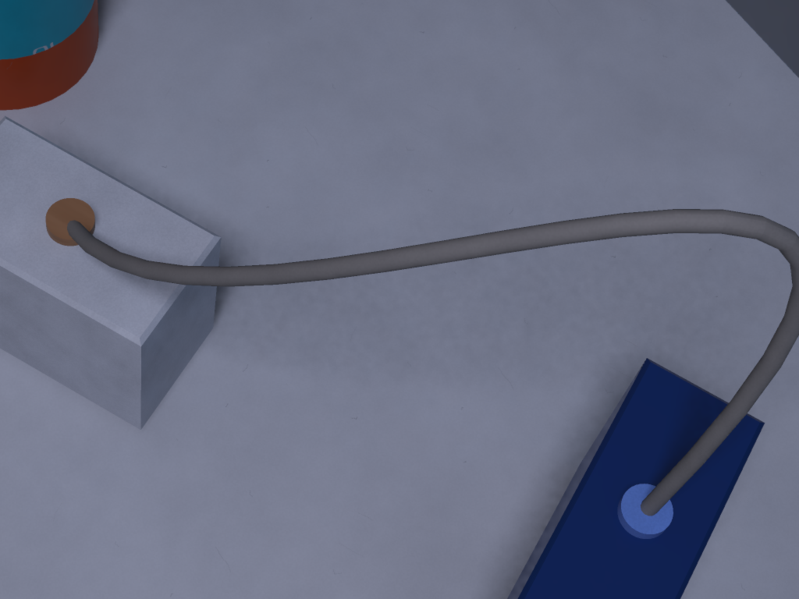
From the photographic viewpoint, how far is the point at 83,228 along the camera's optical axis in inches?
24.70

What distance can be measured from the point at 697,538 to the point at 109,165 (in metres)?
0.329

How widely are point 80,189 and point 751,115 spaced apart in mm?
352

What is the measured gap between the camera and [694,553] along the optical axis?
0.585 m

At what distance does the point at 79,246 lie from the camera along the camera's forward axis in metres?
0.638

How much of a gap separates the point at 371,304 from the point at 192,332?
3.60 inches

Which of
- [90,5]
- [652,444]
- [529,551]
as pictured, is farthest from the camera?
[90,5]

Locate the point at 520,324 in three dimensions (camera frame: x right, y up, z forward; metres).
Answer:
(0.055, -0.012, 0.747)

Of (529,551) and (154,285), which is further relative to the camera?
(529,551)

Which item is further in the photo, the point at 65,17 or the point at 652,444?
the point at 65,17

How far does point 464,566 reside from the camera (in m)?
0.689

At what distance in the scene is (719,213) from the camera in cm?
43.9

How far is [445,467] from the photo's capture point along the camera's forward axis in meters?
0.709

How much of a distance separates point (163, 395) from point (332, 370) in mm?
76

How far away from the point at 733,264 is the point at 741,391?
269 mm

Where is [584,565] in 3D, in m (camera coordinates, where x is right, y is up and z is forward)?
(0.065, -0.094, 0.577)

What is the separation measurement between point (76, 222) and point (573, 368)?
0.238 metres

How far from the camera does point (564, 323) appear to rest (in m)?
0.750

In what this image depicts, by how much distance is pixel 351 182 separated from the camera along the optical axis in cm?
77.0

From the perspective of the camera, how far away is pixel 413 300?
29.32 inches

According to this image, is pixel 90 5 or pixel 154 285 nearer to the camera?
pixel 154 285

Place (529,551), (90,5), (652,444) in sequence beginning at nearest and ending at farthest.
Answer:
(652,444) → (529,551) → (90,5)

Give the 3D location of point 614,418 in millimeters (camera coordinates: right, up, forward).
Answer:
(80, -44, 608)
